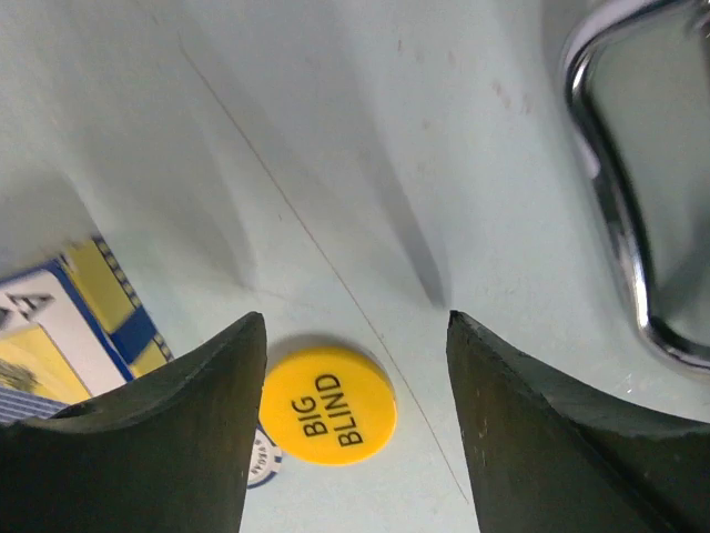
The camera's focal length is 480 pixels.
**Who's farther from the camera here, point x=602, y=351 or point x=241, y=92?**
Probably point x=602, y=351.

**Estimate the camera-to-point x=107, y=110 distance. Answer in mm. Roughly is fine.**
Somewhere near 137 mm.

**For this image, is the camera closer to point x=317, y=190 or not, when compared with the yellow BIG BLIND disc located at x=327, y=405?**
yes

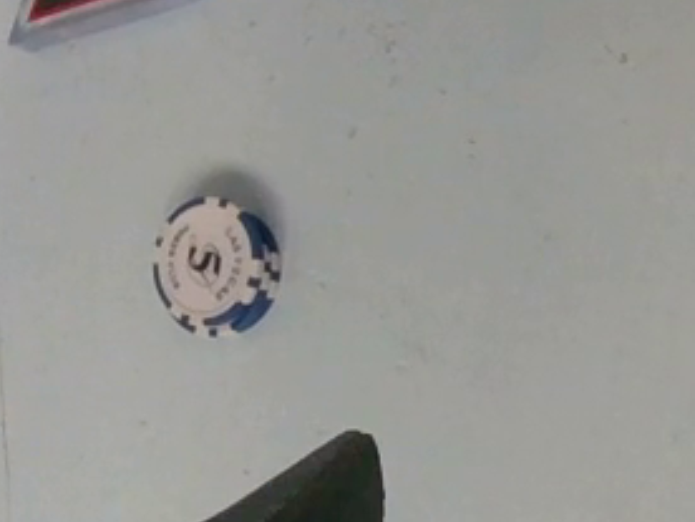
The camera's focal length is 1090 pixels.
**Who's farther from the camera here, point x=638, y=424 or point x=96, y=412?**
Probably point x=96, y=412.

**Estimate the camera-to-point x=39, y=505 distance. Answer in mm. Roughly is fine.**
Somewhere near 396 mm.

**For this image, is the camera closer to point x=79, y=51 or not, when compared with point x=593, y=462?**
no

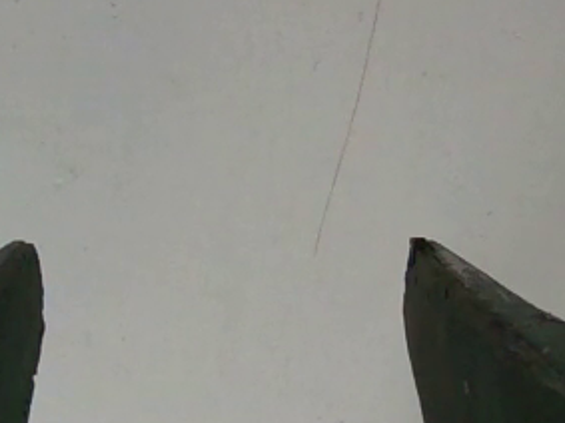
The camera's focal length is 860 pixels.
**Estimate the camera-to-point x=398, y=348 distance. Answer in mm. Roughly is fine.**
Somewhere near 284 mm.

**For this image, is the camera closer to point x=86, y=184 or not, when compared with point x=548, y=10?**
no

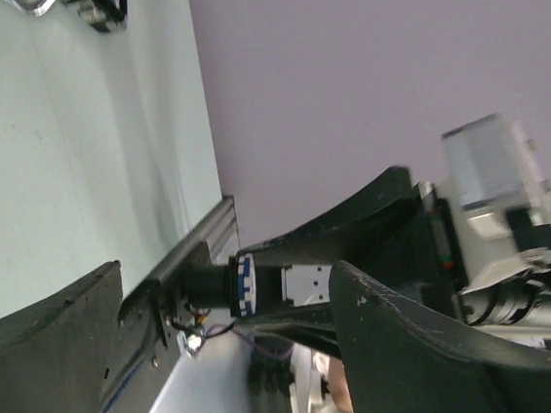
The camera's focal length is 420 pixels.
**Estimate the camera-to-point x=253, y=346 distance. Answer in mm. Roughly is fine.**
Somewhere near 915 mm.

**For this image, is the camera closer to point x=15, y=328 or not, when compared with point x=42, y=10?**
yes

